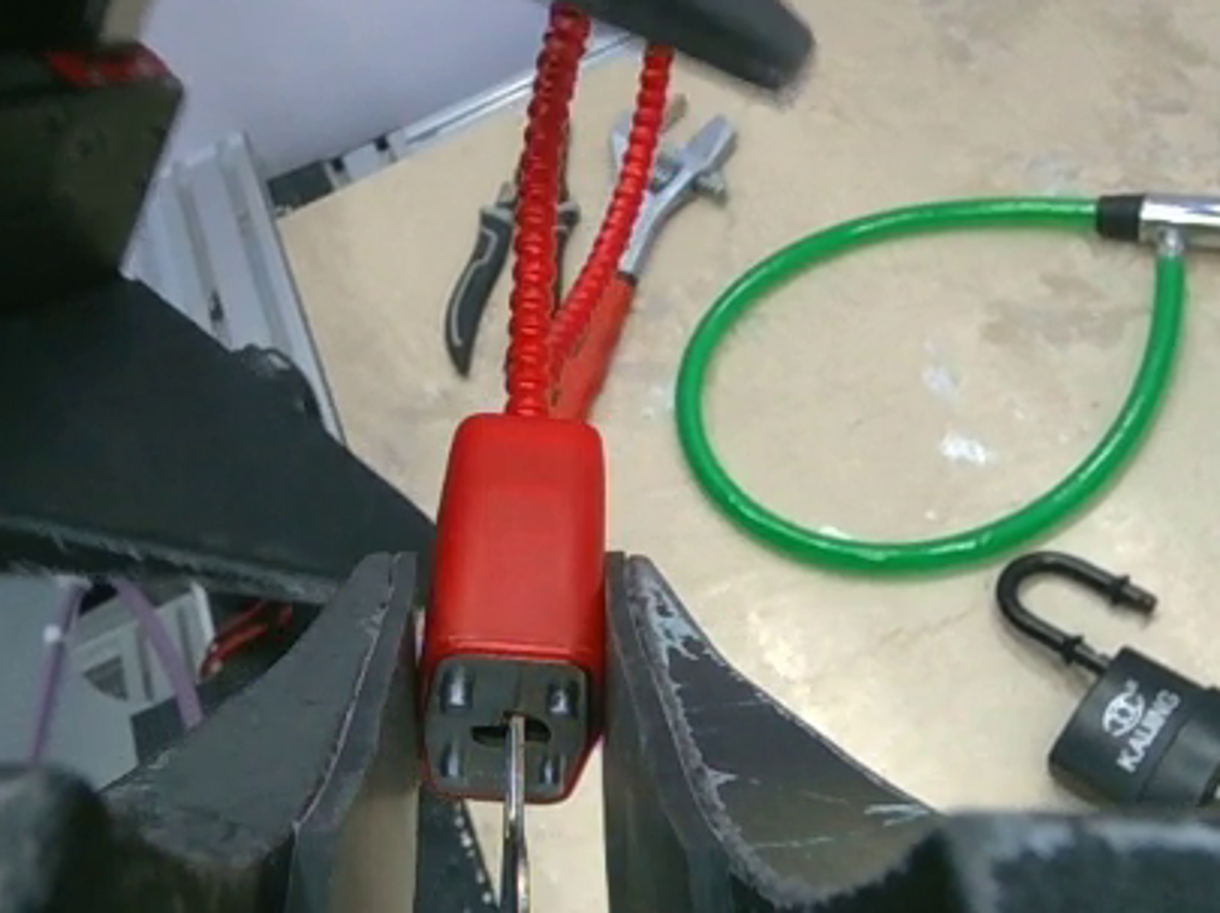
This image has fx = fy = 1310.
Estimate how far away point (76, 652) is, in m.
0.61
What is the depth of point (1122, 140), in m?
0.62
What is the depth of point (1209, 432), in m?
0.53
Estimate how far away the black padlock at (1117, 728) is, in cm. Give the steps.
Physical size ~ 5.3 cm
Edge pixels: (1061, 778), (1176, 676)
Size in the image = sqrt((1176 - 1061)**2 + (778 - 676)**2) = 154 px
Distance = focal length * physical size / size in the image = 1310 * 5.3 / 154 = 45.1 cm
